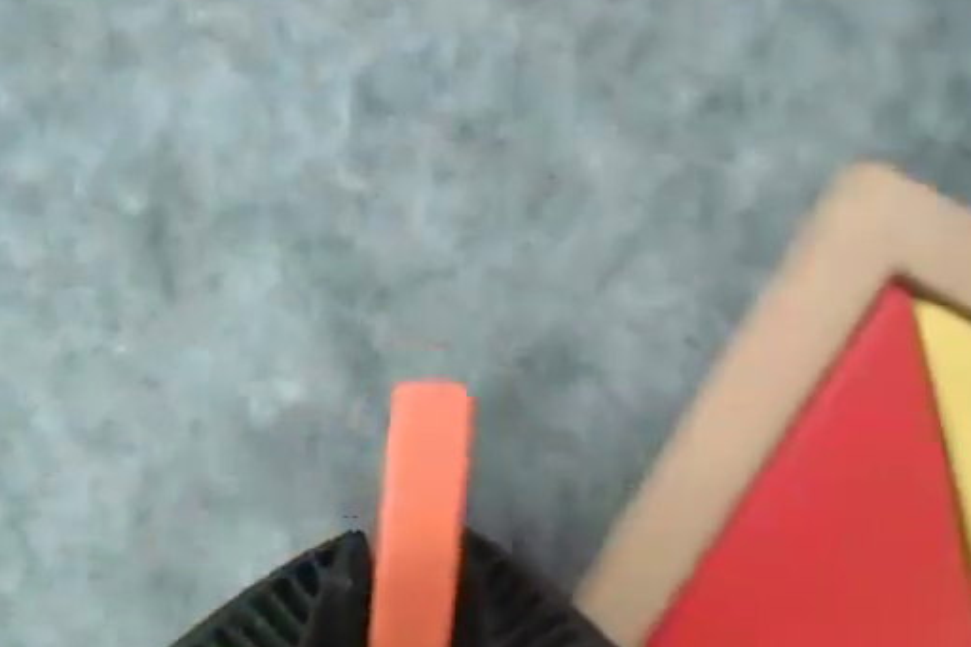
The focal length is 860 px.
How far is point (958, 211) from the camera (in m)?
0.100
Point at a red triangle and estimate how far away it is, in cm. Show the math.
Position in the image: (820, 646)
Opposite edges: (671, 611), (963, 546)
Span in the image = √((963 − 671)² + (611 − 546)²) = 299 px
Actual span ≈ 3.5 cm
Distance = focal length × actual span ÷ span in the image = 860 × 3.5 ÷ 299 = 10.1 cm
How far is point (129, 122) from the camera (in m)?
0.119
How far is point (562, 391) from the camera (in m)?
0.116
